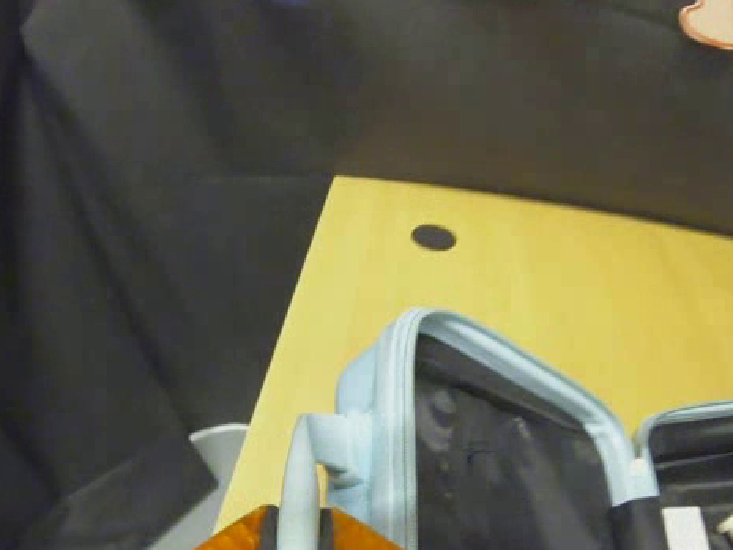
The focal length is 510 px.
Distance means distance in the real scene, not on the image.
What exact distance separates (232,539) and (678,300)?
2.070 ft

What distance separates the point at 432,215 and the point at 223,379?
0.656 m

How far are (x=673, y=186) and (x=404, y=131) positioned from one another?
43.1 cm

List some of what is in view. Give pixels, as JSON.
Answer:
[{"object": "light blue suitcase", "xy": [509, 360]}]

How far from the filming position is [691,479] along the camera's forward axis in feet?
1.058

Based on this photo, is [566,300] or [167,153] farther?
[167,153]

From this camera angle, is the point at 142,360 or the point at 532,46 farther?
the point at 142,360

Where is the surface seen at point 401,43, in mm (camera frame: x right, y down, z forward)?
(50, -321, 557)

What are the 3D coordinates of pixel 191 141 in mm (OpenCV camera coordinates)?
(-240, -218, 655)

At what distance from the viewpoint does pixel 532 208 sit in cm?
69.9

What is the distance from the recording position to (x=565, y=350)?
474mm

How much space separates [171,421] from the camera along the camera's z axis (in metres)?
0.887

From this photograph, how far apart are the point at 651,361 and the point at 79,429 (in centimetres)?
86.1

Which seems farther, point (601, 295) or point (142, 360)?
point (142, 360)

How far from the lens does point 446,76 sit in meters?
0.588

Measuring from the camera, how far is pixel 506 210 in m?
0.691

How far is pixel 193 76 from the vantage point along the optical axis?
58.5 centimetres

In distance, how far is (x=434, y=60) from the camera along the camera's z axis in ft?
1.879
